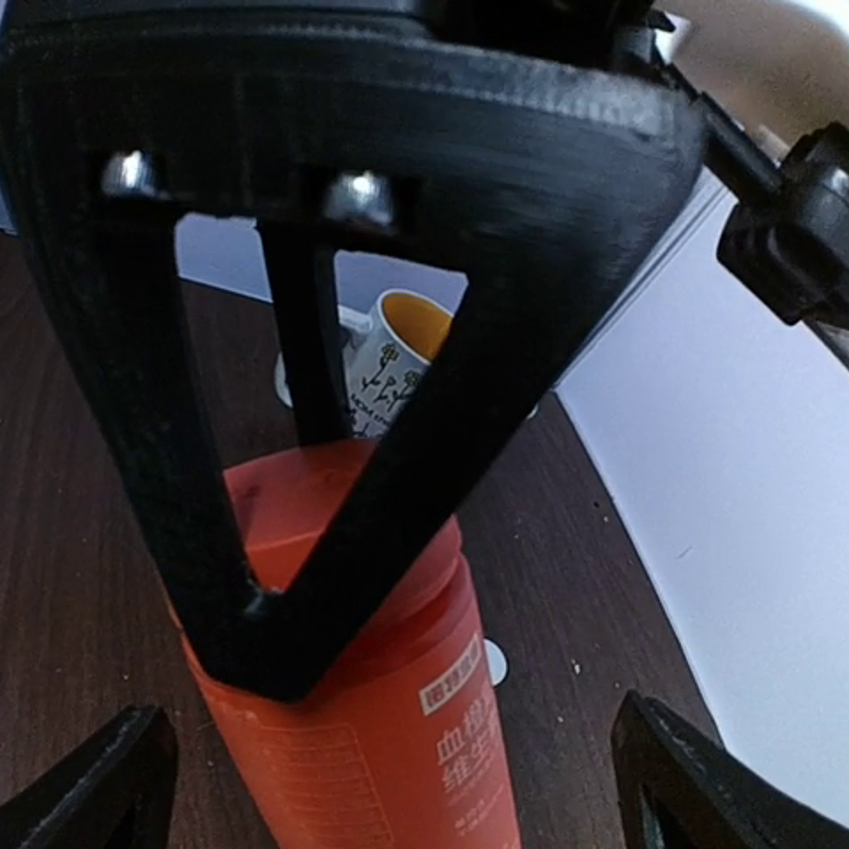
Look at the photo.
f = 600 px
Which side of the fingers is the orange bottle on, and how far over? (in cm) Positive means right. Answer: -0.1
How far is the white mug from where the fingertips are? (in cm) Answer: 30.7
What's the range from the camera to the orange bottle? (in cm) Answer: 8.2
